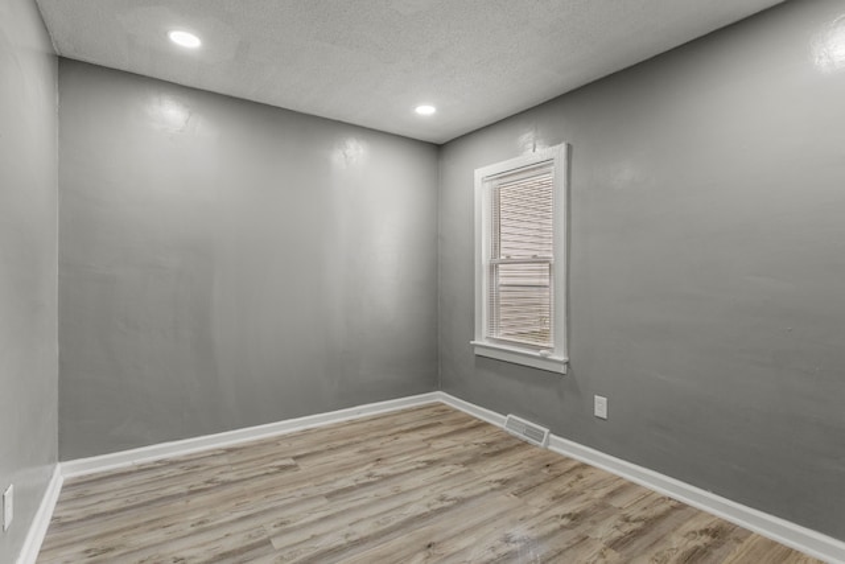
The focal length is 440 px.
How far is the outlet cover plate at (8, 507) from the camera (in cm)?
159.7
